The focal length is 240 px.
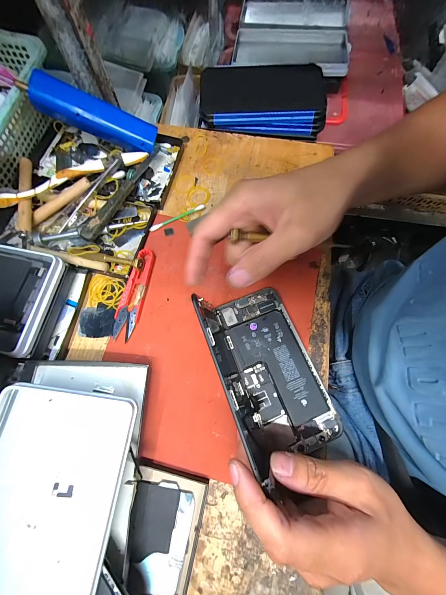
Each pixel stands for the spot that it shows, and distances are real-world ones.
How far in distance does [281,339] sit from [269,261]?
0.104m

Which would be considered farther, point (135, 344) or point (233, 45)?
point (233, 45)

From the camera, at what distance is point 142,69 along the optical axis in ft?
1.616

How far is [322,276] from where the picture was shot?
11.12 inches

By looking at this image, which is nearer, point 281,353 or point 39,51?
point 281,353

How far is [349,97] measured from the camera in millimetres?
397

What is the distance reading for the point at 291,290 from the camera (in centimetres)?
27.2

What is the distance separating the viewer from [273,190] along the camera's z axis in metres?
0.171

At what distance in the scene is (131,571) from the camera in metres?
0.196

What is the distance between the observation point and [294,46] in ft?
1.350

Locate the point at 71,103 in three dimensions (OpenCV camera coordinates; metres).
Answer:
(-0.165, -0.212, 0.265)

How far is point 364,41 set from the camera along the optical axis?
42.1cm

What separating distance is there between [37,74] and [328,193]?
0.320 meters

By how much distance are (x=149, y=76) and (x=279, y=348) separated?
0.618m

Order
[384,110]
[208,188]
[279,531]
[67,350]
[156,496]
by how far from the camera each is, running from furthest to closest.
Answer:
1. [384,110]
2. [208,188]
3. [67,350]
4. [156,496]
5. [279,531]

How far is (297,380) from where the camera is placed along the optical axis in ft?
0.780

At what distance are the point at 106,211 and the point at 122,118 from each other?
11.5cm

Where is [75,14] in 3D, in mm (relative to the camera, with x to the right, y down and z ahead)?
(-139, -267, 230)

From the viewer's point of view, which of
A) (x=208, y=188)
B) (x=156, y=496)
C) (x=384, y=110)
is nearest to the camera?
(x=156, y=496)

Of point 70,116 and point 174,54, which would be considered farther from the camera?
point 174,54

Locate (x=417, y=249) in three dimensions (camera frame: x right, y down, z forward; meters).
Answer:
(0.567, -0.140, 0.707)

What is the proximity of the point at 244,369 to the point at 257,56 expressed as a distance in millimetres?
507

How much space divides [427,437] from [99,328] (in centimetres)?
36.1
